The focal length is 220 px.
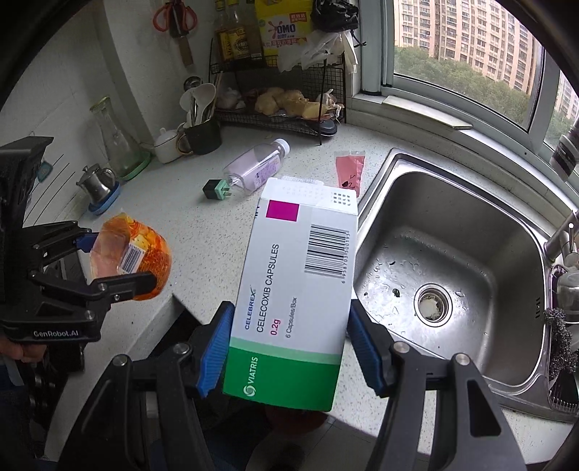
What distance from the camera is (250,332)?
9.7 cm

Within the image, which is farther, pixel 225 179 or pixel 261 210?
pixel 225 179

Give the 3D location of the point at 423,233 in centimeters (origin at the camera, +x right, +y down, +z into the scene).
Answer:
(33.7, -3.5, 48.9)

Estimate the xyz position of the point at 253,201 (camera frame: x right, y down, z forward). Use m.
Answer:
(-0.065, -0.076, 0.367)

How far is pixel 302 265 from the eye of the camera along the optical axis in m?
0.11

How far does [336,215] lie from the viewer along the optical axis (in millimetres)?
114

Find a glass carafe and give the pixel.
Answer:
[114, 141]

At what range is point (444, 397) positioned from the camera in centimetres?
5.3

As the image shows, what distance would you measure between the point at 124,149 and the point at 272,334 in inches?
25.87

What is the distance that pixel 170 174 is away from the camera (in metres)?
0.47

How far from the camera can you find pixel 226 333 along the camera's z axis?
94mm

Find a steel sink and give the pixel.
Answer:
[442, 268]

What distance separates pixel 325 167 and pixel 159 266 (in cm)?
34.8

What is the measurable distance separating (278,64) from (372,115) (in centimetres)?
26.0

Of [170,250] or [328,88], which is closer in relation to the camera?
[170,250]

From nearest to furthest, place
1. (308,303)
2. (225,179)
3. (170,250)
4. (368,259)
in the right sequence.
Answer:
(308,303), (170,250), (225,179), (368,259)

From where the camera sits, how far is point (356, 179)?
12.26 inches

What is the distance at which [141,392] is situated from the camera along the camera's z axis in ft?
0.19

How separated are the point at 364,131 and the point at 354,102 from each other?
0.08m
